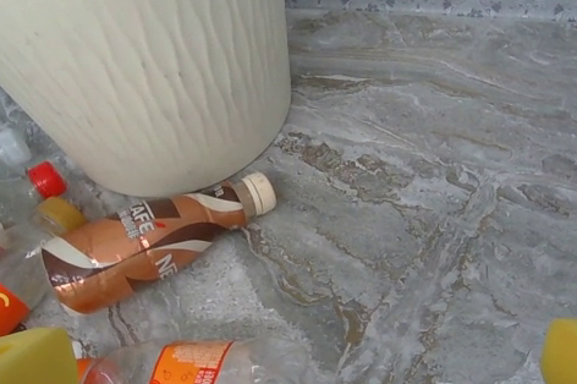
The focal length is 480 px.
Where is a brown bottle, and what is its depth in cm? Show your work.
Pixel: (102, 262)
Endpoints: (53, 284), (272, 189)
Apparent size = √((272 − 53)² + (284 − 189)²) = 239 px
True size ≈ 16.0 cm
Distance from the camera = focal length × true size ÷ apparent size = 480 × 16.0 ÷ 239 = 32.1 cm
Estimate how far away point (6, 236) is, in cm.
37.1
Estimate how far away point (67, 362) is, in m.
0.092
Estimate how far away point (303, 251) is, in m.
0.362
